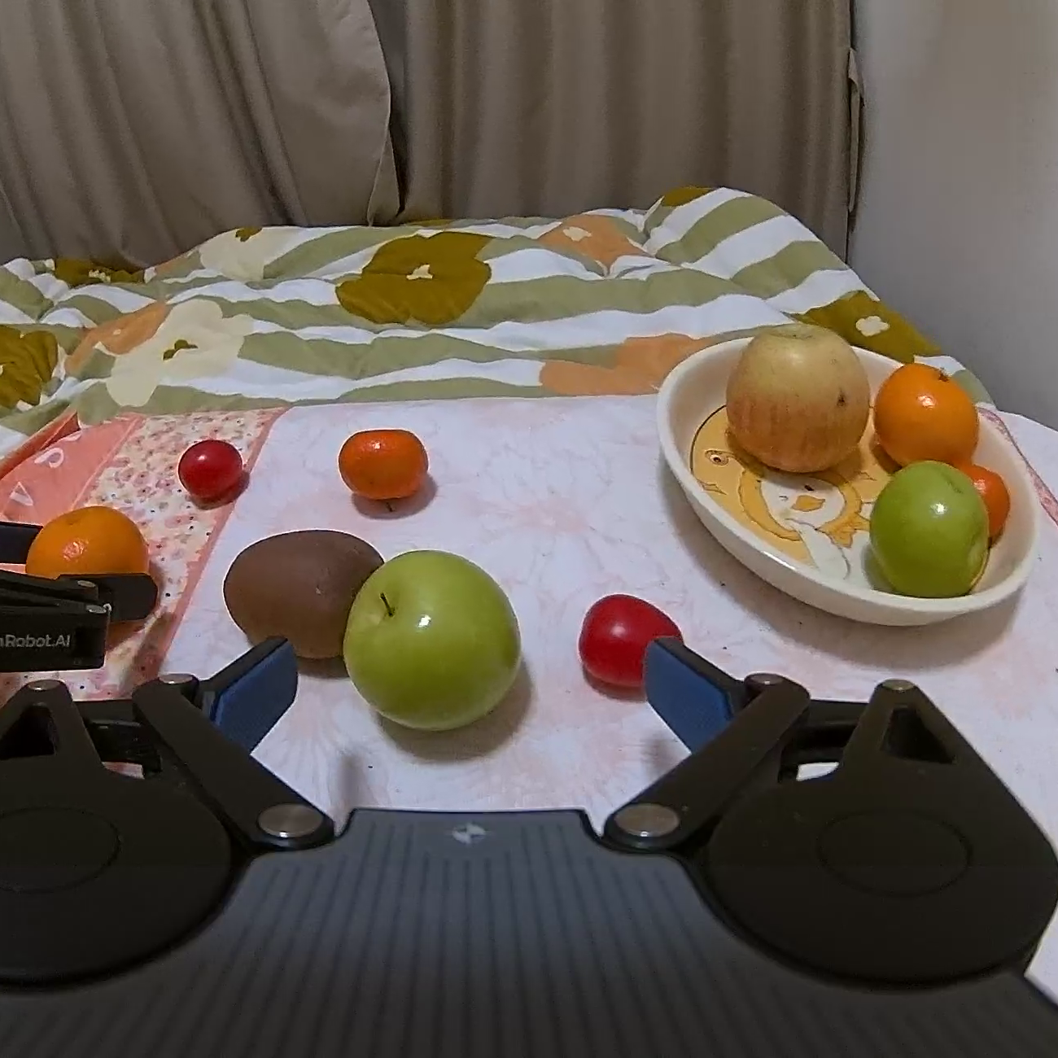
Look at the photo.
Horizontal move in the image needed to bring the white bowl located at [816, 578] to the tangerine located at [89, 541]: left.
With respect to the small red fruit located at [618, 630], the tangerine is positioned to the left in the frame.
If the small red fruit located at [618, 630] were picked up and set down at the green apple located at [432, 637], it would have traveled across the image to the left.
